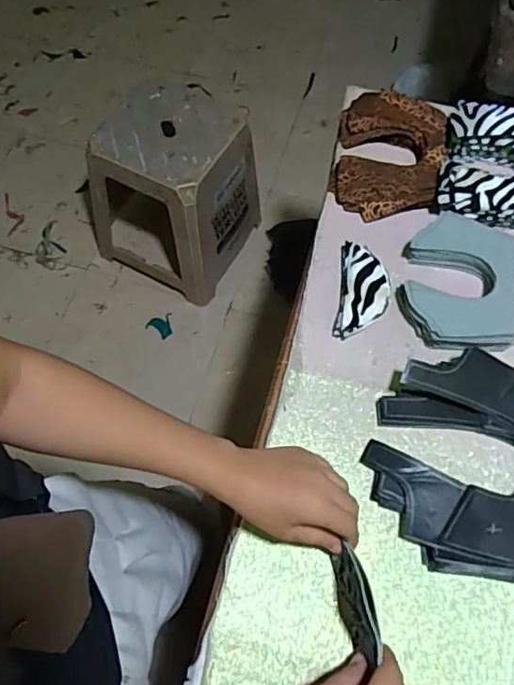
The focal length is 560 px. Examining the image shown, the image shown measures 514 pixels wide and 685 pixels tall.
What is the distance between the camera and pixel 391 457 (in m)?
0.55

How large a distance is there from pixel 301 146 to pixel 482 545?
54.73 inches

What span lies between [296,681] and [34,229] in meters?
1.33

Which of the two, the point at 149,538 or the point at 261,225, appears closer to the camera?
the point at 149,538

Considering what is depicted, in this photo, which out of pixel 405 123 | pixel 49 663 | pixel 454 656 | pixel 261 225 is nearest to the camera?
pixel 49 663

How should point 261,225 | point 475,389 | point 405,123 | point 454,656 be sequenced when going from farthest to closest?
point 261,225 > point 405,123 > point 475,389 > point 454,656

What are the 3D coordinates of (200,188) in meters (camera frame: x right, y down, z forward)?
(-0.117, -0.319, 1.118)

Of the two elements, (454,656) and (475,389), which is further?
(475,389)

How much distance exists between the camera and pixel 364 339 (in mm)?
602

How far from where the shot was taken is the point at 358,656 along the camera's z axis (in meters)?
0.47

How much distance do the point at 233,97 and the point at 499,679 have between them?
62.88 inches

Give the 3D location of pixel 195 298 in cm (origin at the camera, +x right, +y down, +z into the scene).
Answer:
(-15.6, -11.6, 140.1)

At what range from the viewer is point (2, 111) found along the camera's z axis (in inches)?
64.54

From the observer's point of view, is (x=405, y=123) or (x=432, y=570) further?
(x=405, y=123)

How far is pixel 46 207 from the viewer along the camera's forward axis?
1.51 m

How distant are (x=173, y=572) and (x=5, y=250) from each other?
115.0cm

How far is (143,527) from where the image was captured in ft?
1.86

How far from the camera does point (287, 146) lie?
5.435 feet

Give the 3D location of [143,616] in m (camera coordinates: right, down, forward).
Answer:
(-0.097, 0.230, 0.496)

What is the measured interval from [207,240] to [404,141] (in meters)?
0.62

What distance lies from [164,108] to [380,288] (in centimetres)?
82.4

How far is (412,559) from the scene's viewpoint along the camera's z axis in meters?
0.52

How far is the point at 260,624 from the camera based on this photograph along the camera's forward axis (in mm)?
497
